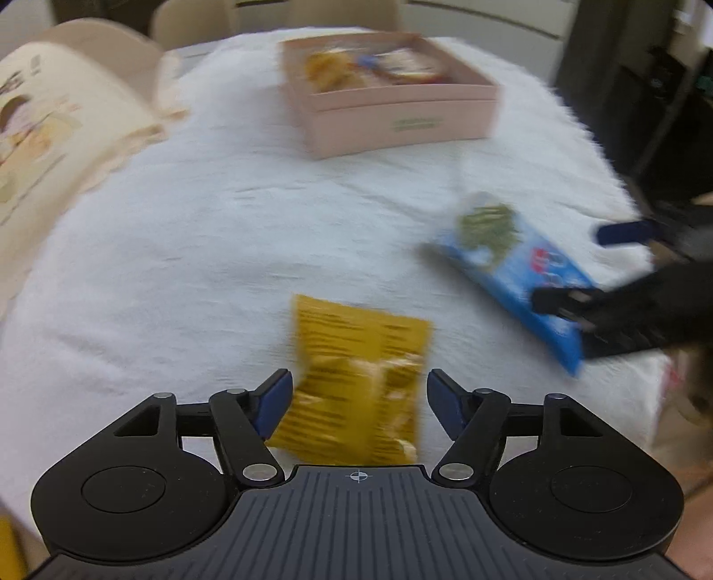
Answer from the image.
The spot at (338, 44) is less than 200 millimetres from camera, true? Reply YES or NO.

NO

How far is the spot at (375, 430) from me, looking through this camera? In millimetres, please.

About 142 millimetres.

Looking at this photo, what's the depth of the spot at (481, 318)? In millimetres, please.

Estimated at 209 millimetres.

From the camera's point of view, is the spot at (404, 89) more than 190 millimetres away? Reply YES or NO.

YES

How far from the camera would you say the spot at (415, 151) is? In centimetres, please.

Its depth is about 29.9 centimetres.

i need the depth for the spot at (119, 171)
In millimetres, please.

About 289 millimetres from the camera.

